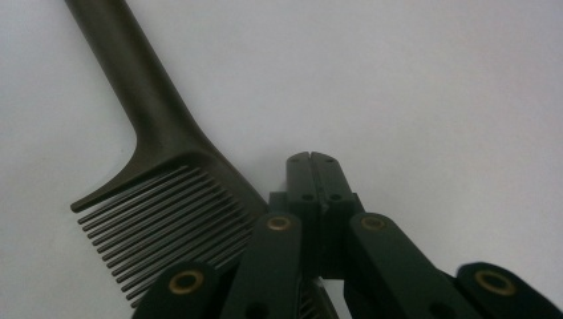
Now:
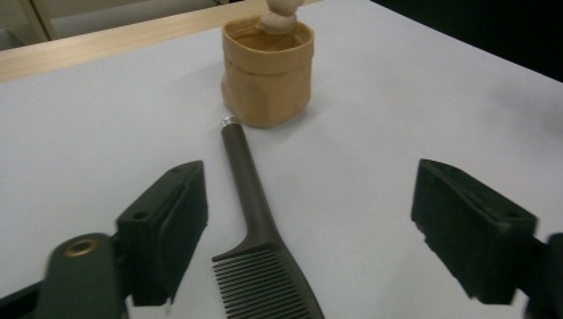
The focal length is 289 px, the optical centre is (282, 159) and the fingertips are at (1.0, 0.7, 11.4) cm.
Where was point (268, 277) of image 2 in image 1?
[197, 212]
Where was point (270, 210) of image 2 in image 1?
[177, 92]
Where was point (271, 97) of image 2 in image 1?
out of view
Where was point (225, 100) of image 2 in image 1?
out of view
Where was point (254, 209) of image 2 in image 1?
[144, 95]
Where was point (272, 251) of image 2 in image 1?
[195, 167]
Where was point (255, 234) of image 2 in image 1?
[155, 142]
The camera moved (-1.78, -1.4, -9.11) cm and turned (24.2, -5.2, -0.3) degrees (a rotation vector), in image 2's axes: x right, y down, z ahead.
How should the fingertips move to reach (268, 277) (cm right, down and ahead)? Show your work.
In image 1: (197, 212)
Lens distortion: small
Corrected for the turn = (197, 212) rotated by (-24.2, 5.2, 0.3) degrees = (211, 354)
Shift in y = 354 - 277 = 77 px
Pixels from centre = 354 - 159 = 195 px
Depth = (focal length · move down - pixels from centre · move ahead) / shift = (289 · (-1.4) - 195 · (-9.11)) / 77 = (-404.6 - (-1776.45)) / 77 = 1371.85 / 77 = 17.8 cm
Right of the camera = (x - centre x) · depth / focal length = (268 - 282) · 17.8 / 289 = -0.9 cm
Down from the camera = (y - centre y) · depth / focal length = (277 - 159) · 17.8 / 289 = 7.3 cm
From the fingertips = (right, down, depth) - fingertips = (-0.9, 7.3, 17.8) - (1.0, 0.7, 11.4) = (-1.9, 6.6, 6.4) cm
If I closed now, would that point be between the fingertips? no
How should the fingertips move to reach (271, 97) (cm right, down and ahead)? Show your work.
In image 1: out of view, so can't triangulate
Depth by eye ≈ 24.0 cm
Right of the camera = (x - centre x) · depth / focal length = (271 - 282) · 24.0 / 289 = -0.9 cm
Down from the camera = (y - centre y) · depth / focal length = (97 - 159) · 24.0 / 289 = -5.1 cm
From the fingertips = (right, down, depth) - fingertips = (-0.9, -5.1, 24.0) - (1.0, 0.7, 11.4) = (-1.9, -5.8, 12.6) cm
If I closed now, would that point be between the fingertips? no
